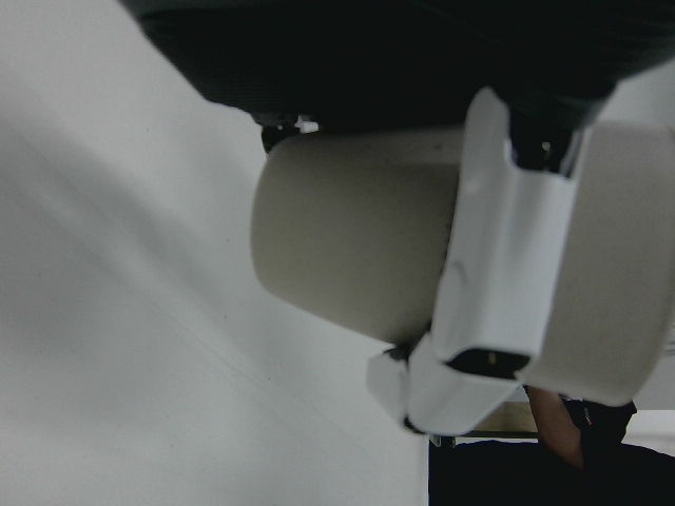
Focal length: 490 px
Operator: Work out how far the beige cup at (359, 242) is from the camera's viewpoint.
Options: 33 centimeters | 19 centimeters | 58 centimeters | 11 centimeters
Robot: 11 centimeters
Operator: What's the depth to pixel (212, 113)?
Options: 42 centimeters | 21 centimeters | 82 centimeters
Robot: 42 centimeters
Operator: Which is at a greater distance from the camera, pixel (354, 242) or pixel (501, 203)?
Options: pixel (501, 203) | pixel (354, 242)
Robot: pixel (354, 242)
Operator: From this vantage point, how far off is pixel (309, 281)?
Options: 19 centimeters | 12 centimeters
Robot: 12 centimeters
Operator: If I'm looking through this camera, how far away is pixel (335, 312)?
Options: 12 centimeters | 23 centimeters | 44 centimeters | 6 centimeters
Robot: 12 centimeters
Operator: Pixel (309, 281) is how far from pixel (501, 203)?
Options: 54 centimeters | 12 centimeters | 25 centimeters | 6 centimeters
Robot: 6 centimeters
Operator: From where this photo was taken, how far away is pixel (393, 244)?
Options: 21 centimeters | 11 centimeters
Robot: 11 centimeters
